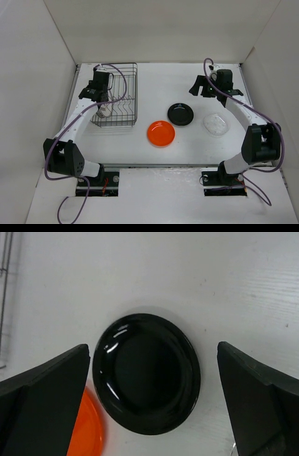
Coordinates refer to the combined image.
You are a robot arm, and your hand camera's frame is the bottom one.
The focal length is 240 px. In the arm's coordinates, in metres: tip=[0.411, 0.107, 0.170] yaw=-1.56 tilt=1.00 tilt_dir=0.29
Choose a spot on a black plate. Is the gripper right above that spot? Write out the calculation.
Black plate: at (147, 372)
Going straight down, the gripper lands at: (207, 340)
Gap right in the image ≈ -0.075 m
Gap up in the image ≈ -0.040 m
Image right, in the arm's axes = (cos(yaw), sin(yaw)) = (cos(-1.56), sin(-1.56)) = (0.011, -1.000)
Image up, in the arm's axes = (-sin(yaw), cos(yaw)) = (1.000, 0.011)
Move = gap right × image right + gap up × image up = -0.075 × (0.011, -1.000) + (-0.040) × (1.000, 0.011) = (-0.041, 0.075) m
Goal = tip + move = (0.411, 0.107) + (-0.041, 0.075) = (0.370, 0.182) m
Distance to move = √((-0.041)² + 0.075²) = 0.085 m
Lined up (within 0.02 m)? 0.085 ≥ 0.02, so no
